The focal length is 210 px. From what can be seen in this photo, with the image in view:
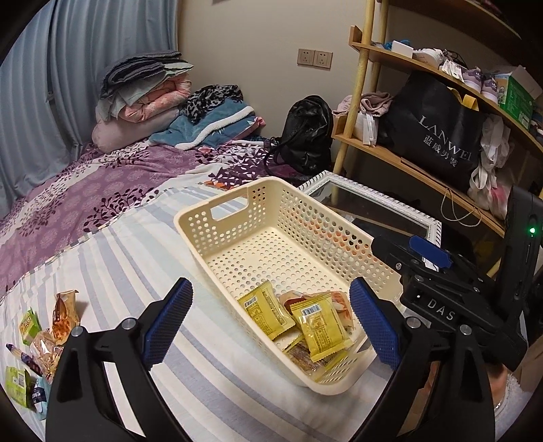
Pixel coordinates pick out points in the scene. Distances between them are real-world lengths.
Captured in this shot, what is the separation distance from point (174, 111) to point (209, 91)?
24.1 centimetres

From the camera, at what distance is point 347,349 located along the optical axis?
0.212 metres

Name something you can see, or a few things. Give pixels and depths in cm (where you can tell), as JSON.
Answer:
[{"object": "white-framed mirror", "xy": [373, 207]}, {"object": "cream perforated basket", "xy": [238, 217], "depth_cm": 34.7}, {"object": "black bag", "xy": [441, 136]}, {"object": "black backpack", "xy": [309, 133], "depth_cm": 71.0}]

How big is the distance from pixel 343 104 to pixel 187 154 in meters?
0.711

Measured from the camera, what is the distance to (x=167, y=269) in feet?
1.062

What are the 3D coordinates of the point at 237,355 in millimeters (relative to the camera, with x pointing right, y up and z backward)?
(-41, -169, -226)

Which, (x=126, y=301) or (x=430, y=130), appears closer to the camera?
(x=126, y=301)

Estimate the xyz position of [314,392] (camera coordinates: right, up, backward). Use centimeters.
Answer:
(5.5, -20.5, -18.7)

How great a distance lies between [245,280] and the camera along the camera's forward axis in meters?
0.317

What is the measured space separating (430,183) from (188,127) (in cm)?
112.5

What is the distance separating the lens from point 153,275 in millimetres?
311

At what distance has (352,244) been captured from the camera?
0.282 metres

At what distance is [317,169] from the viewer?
0.761 metres

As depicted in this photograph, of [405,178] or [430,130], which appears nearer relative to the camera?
[430,130]

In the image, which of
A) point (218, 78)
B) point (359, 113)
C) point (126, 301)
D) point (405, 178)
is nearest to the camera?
point (126, 301)

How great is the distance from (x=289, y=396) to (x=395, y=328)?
0.204 meters

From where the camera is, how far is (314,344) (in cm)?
20.0

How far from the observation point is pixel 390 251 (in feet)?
0.480
